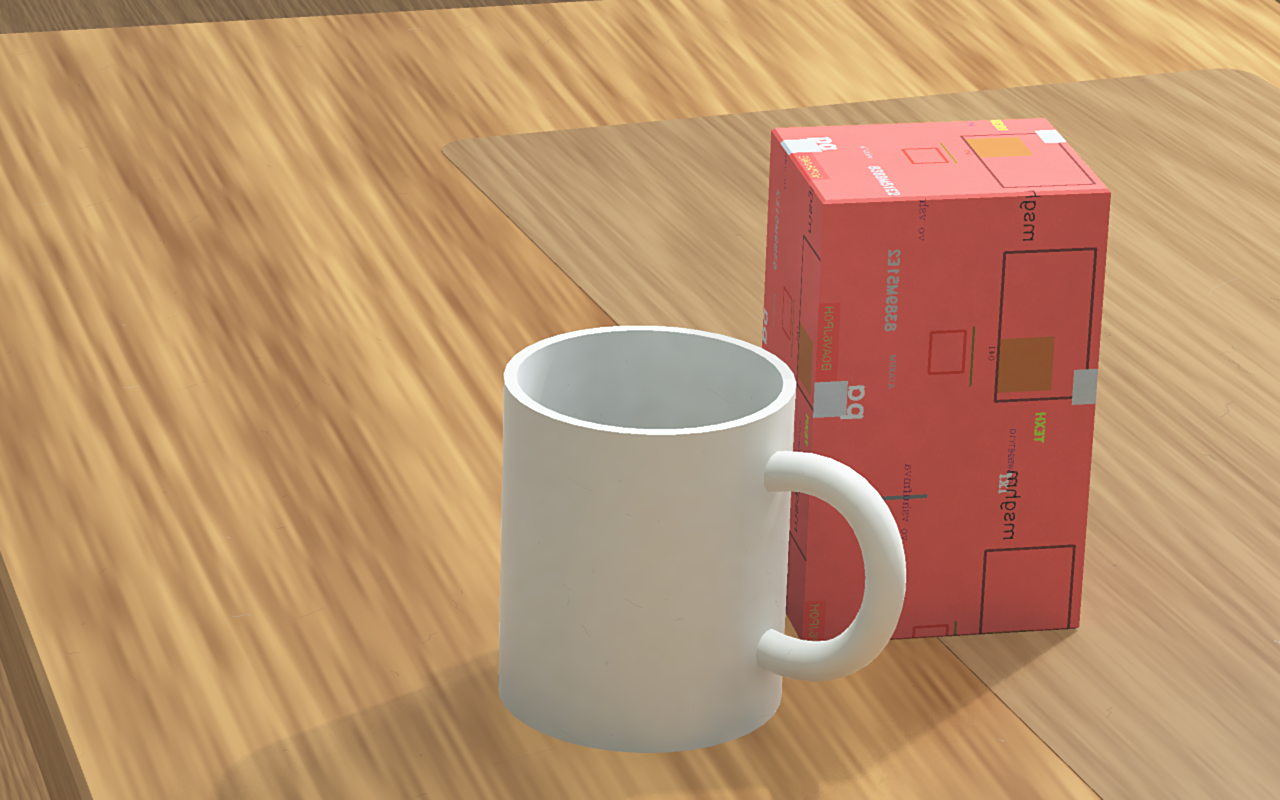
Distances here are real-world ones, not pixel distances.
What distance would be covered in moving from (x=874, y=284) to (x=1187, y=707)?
0.134 m

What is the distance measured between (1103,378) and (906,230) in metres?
0.235

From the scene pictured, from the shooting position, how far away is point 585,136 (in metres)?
1.530

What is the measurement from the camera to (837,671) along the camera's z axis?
108.9cm

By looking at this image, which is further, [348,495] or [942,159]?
[348,495]

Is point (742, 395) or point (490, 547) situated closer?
point (742, 395)

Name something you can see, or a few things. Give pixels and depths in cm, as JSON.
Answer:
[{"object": "mug", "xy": [665, 540], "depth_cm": 107.3}]

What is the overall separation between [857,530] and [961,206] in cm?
9.5

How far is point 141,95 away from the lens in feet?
5.114

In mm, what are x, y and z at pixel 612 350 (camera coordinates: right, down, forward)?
(-7, -13, 1127)

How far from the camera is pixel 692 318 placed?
137.1cm

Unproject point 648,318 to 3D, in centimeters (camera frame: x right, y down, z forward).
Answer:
(0.3, -2.5, 137.0)

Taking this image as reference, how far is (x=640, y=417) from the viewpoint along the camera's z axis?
113.5 centimetres

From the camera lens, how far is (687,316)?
1.372 m

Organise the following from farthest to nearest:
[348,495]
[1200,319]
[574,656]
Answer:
[1200,319] > [348,495] > [574,656]

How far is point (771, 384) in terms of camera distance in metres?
1.109

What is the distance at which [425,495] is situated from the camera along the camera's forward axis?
1.238 metres

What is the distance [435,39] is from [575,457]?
22.89 inches
